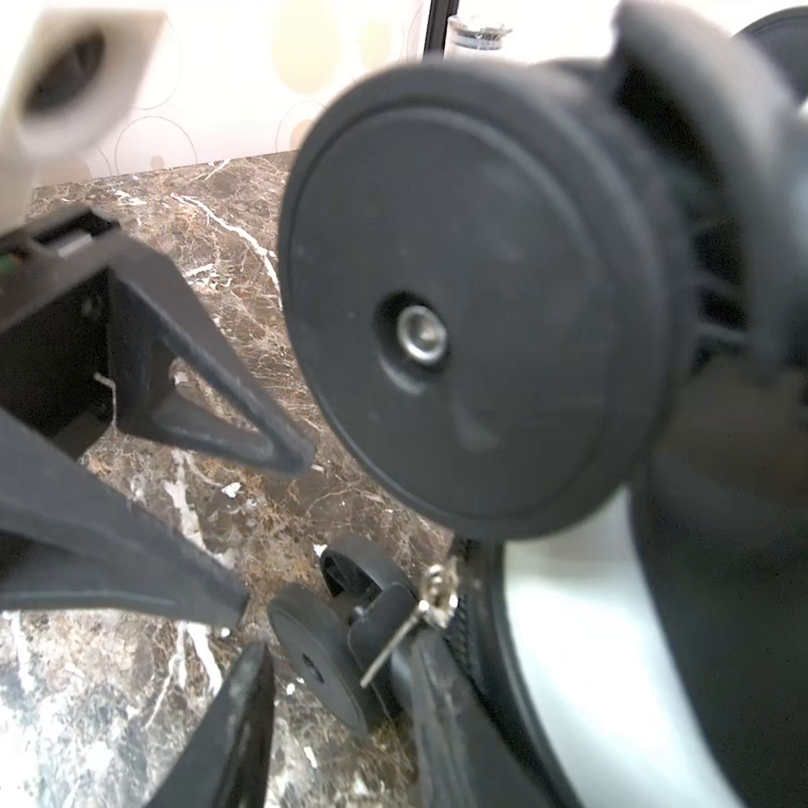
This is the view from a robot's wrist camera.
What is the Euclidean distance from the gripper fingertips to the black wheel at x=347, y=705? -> 0.082 m
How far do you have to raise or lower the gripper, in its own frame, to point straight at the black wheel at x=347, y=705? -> down: 0.073 m
